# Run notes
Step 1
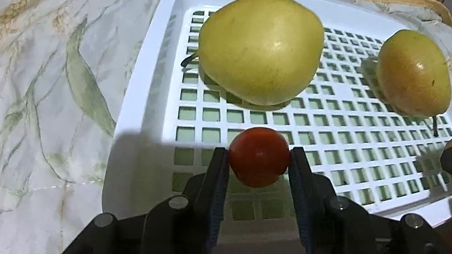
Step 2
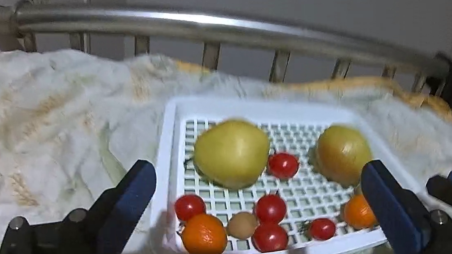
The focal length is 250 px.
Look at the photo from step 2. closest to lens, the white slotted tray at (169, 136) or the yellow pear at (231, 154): the yellow pear
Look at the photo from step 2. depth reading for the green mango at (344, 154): 27.4 cm
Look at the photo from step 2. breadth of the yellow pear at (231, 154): 7.6 cm
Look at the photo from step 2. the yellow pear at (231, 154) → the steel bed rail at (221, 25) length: 27.1 cm
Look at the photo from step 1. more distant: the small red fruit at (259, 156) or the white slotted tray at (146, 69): the white slotted tray
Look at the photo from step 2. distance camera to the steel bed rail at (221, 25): 43.4 cm
